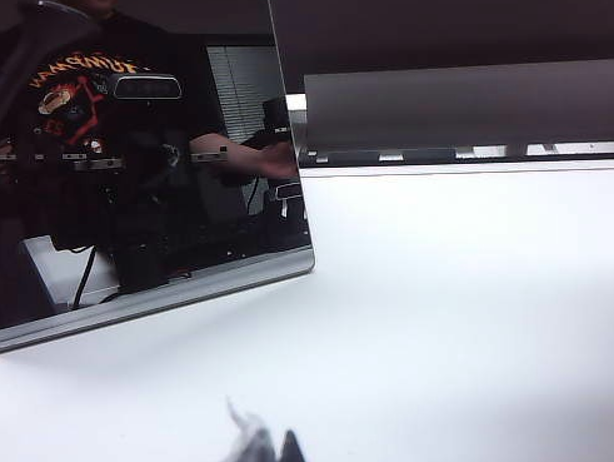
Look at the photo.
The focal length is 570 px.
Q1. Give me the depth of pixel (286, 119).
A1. The camera is separated from pixel (286, 119) by 0.339 m.

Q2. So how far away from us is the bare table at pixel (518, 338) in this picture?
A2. The distance between the lens and the bare table at pixel (518, 338) is 0.299 m.

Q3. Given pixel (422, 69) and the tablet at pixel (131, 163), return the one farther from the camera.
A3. Between the tablet at pixel (131, 163) and pixel (422, 69), the one that lies farther from the camera is pixel (422, 69).

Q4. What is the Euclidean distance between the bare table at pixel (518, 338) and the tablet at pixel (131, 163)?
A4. Measured in 3D, the distance from the bare table at pixel (518, 338) to the tablet at pixel (131, 163) is 0.231 m.

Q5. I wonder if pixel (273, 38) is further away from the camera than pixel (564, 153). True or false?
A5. False.

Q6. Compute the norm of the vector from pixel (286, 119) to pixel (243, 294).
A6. The straight-line distance between pixel (286, 119) and pixel (243, 294) is 0.111 m.

